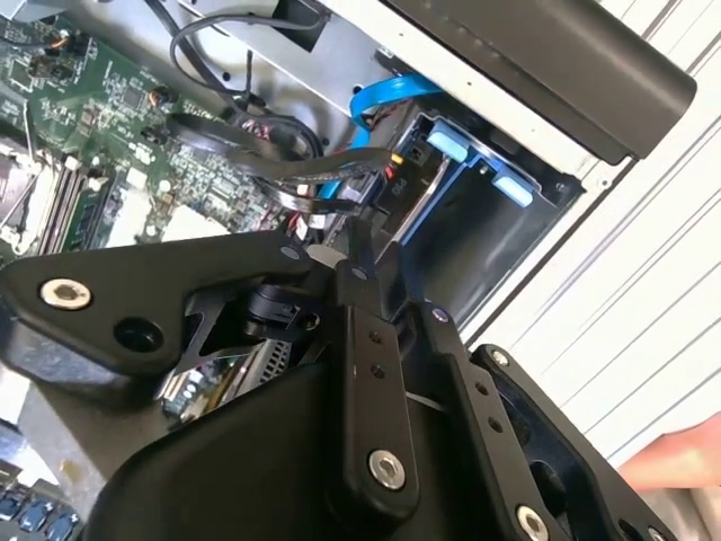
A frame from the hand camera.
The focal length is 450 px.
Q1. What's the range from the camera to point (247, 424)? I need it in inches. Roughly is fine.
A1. About 3 inches.

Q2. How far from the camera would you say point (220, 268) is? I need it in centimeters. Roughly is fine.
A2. Point (220, 268) sits about 9 centimeters away.

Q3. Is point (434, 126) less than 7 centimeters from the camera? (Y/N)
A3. N.

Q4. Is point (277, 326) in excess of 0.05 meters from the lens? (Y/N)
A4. Y.

